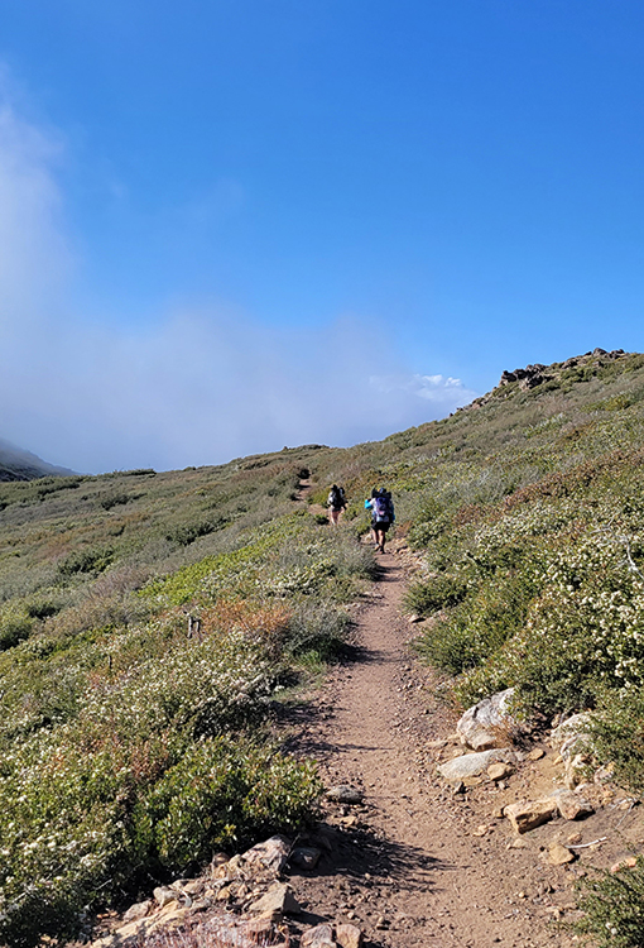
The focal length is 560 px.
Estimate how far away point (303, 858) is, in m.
3.613
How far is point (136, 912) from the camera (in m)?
3.257
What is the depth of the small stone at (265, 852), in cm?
351.6
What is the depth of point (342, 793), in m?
4.664
